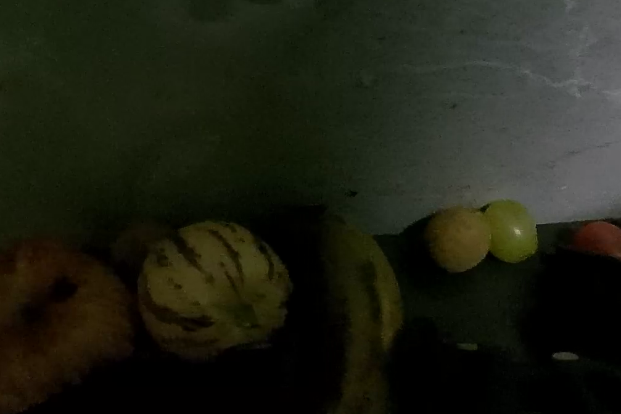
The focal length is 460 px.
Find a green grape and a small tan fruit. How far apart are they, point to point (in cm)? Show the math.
Green grape: at (512, 231), depth ≈ 18.8 cm
Small tan fruit: at (457, 238), depth ≈ 17.9 cm
Offset in the image plane ≈ 2.6 cm
Depth offset = 18.8 - 17.9 = 0.9 cm
Straight-line distance = √(offset in the image plane² + depth offset²) = √(2.6² + 0.9²) = 2.8 cm
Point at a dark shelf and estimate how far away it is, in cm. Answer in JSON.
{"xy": [481, 320], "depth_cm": 17.6}
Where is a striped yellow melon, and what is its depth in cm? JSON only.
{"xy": [213, 289], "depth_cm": 12.7}
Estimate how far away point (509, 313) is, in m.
0.18
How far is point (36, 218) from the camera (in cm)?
15.3
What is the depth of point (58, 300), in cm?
11.2
